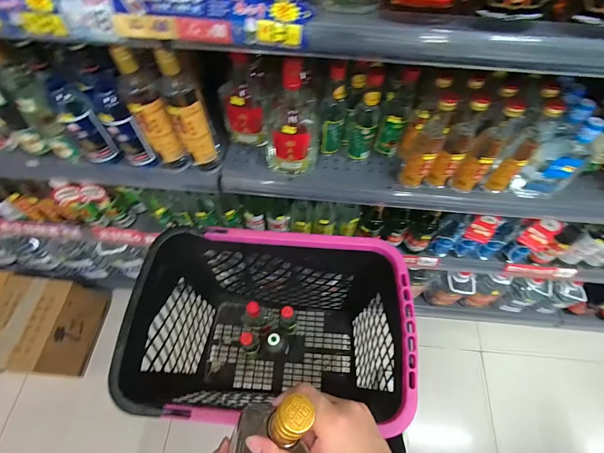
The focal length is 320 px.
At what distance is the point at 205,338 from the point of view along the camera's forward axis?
0.977m

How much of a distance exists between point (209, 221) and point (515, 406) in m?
1.244

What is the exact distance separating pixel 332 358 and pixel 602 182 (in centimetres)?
80.8

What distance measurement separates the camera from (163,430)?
1107 millimetres

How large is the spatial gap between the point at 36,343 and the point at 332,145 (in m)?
1.097

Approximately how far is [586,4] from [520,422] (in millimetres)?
1290

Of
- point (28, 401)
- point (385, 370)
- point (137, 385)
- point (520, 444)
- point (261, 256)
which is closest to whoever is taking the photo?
point (137, 385)

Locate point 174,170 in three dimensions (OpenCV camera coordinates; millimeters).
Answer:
(-276, -121, 701)

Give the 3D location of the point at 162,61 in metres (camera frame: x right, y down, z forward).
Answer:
(-0.208, -0.246, 0.483)

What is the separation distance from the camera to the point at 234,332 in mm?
1032

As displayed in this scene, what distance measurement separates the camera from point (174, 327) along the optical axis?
31.52 inches

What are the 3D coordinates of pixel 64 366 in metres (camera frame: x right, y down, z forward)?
(-0.815, 0.479, 1.107)

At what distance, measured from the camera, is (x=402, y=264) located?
2.236ft

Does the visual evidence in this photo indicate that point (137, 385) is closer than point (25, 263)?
Yes

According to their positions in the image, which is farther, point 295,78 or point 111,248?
point 111,248

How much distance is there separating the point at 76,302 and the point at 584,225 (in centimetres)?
153.4

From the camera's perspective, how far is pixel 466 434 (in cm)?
118.7

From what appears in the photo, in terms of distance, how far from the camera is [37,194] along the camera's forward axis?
2.828ft

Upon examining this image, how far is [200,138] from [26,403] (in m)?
1.339

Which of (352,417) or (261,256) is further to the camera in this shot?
(261,256)

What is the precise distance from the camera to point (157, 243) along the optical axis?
2.321ft

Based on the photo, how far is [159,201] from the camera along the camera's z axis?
0.822 metres

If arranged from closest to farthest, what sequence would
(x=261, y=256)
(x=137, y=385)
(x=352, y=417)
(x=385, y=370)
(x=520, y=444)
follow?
(x=352, y=417), (x=137, y=385), (x=385, y=370), (x=261, y=256), (x=520, y=444)
